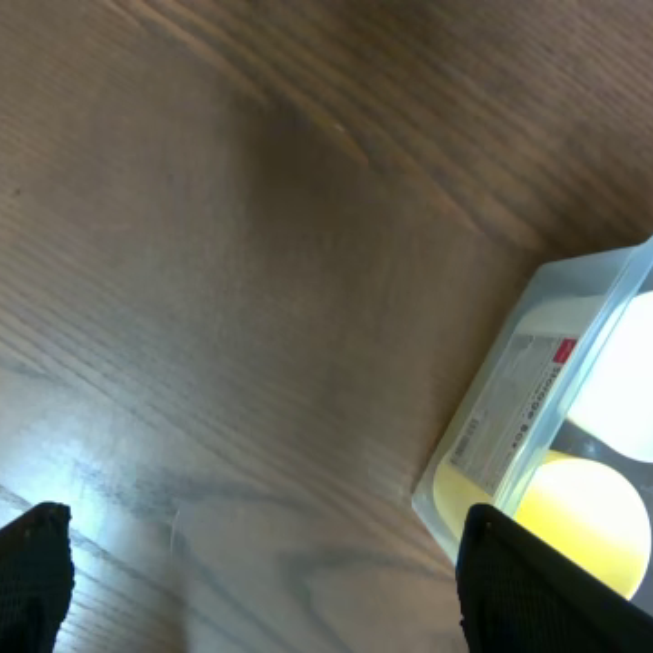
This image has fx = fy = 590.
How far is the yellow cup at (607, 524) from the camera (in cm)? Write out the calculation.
Actual span ≈ 6.3 cm
Edge pixels: (535, 475), (650, 554)
Apparent span = √((650 - 535)² + (554 - 475)²) = 140 px
Distance = focal length · actual span / apparent span = 590 · 6.3 / 140 = 26.6 cm
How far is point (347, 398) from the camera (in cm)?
32.7
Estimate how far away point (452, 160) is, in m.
0.324
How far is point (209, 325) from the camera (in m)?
0.315
